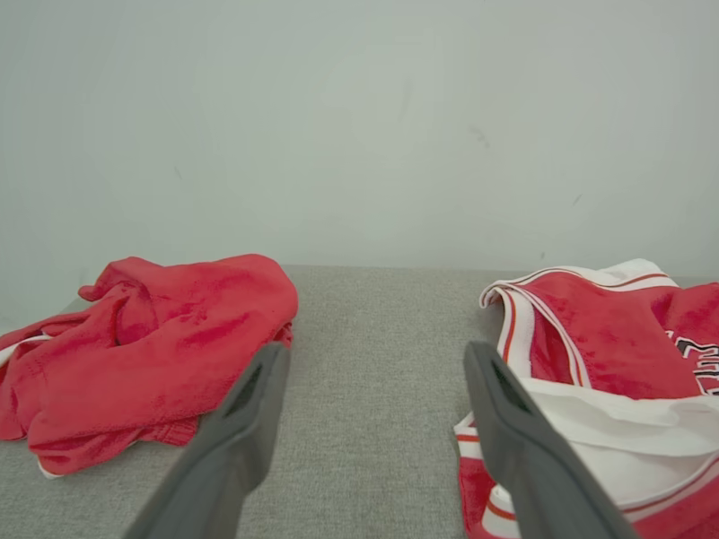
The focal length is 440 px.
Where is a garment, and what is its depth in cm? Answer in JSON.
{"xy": [103, 378], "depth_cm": 22.5}
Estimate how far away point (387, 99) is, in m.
0.575
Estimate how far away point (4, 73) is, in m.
0.557
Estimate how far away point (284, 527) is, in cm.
19.2
